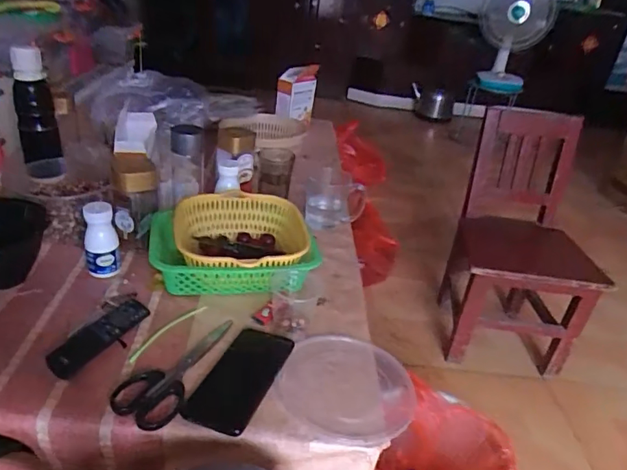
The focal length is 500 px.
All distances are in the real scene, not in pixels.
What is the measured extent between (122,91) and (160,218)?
0.545m

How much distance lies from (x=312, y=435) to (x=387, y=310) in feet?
3.227

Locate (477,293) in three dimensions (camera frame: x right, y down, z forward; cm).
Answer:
(37.6, 13.6, 119.7)

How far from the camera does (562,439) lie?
1.121 metres

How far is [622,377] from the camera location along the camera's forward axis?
1314 millimetres

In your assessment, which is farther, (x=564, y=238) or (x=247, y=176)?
(x=564, y=238)

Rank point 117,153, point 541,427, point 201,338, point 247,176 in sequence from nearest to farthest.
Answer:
point 201,338, point 117,153, point 247,176, point 541,427

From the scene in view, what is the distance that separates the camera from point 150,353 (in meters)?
0.612

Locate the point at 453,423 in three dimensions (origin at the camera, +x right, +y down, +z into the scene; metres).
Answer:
(0.239, 0.326, 0.881)

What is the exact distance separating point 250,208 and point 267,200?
0.031 m

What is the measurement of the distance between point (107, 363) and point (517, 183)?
1.119 meters

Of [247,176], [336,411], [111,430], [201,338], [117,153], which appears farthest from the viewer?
[247,176]

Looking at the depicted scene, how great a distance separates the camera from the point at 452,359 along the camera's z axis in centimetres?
127.4

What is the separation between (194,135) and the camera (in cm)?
79.6

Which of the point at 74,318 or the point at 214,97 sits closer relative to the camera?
the point at 74,318

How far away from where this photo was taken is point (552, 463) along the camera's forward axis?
1068 mm

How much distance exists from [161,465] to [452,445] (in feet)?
1.794

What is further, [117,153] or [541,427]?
[541,427]

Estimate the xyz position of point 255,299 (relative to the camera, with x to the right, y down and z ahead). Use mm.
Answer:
(-87, 94, 730)

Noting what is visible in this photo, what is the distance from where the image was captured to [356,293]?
30.76 inches

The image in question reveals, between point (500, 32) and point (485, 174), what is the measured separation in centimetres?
153.2

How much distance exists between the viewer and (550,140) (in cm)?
131.3

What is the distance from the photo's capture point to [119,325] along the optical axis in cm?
63.0
